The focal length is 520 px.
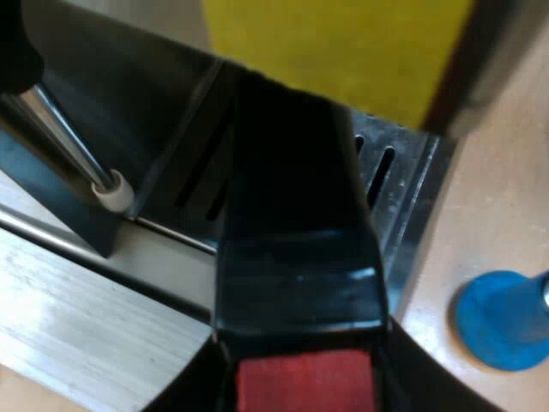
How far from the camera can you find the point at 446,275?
0.942 ft

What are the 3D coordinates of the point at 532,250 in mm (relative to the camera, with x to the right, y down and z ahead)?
(140, 17, 292)

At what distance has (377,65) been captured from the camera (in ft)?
0.190

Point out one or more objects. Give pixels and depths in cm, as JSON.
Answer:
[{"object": "handle", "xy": [292, 232], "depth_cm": 8.3}, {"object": "drip tray", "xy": [403, 197], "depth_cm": 24.5}, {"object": "blue tamper", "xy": [504, 318], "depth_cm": 25.0}]

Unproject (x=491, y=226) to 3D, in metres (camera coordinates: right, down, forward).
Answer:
(0.120, 0.004, 0.297)

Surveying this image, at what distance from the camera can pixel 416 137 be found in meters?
0.256

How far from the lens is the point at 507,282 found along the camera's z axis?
10.67 inches

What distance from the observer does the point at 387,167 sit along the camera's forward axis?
0.825 ft

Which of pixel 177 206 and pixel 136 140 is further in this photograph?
pixel 177 206

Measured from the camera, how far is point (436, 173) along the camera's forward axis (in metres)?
0.252

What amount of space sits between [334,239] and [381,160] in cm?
17.7

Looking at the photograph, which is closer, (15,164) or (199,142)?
(15,164)

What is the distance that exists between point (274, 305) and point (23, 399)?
243mm

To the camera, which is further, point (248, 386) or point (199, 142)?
point (199, 142)

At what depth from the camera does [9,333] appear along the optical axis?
0.229 m

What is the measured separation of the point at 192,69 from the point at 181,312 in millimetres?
115

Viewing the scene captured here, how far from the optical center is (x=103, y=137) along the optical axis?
20.1 cm
